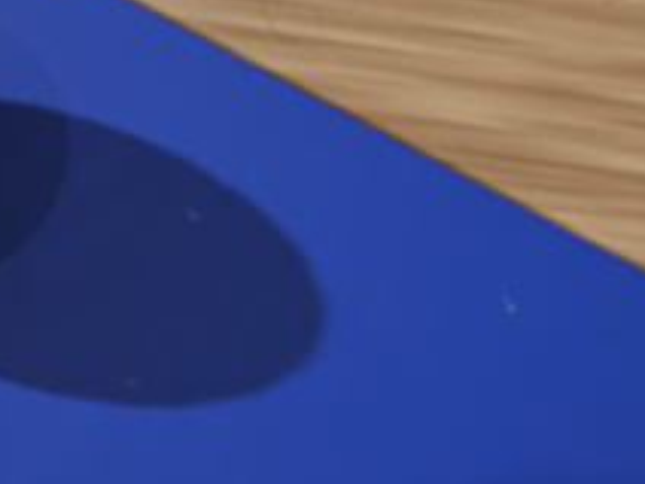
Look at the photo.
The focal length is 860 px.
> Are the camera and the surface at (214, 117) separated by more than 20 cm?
no
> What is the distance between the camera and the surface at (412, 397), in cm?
12.8
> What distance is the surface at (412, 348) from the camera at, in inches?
5.0
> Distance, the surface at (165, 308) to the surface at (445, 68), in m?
0.054
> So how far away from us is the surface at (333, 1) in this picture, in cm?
12.5
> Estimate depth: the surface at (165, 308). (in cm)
13.0
